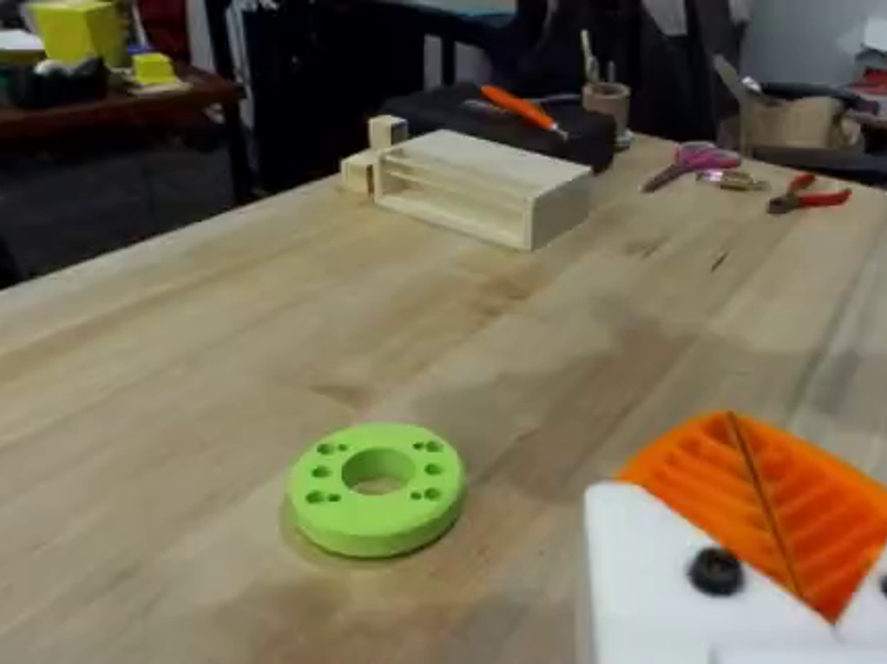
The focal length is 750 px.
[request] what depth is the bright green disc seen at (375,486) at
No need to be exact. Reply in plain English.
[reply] About 41 cm.
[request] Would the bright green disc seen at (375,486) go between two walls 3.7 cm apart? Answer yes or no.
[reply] no
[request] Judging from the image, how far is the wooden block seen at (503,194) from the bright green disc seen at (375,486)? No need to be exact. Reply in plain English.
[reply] Best guess: 35 cm.
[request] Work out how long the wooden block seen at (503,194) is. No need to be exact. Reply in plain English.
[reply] I make the wooden block seen at (503,194) about 21 cm.
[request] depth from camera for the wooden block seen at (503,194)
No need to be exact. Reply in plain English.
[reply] Close to 67 cm.
